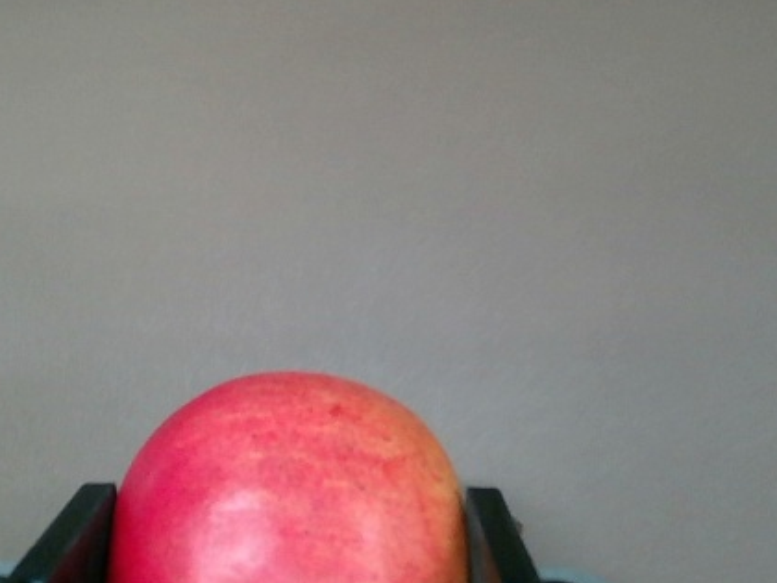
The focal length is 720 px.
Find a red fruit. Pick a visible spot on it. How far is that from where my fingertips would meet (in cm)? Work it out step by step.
Where the fingertips would meet: at (296, 513), depth: about 16.4 cm
Red fruit: at (291, 532), depth: about 13.0 cm
Ahead = object depth - fingertip depth = 13.0 - 16.4 = -3.4 cm
Right of the fingertips: about 0.1 cm
Down from the fingertips: about -0.9 cm
Distance = sqrt(ahead^2 + right^2 + down^2) = sqrt((-3.4)^2 + 0.1^2 + (-0.9)^2) = 3.5 cm
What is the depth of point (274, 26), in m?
0.331
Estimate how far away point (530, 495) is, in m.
0.232
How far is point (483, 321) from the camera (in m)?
0.259
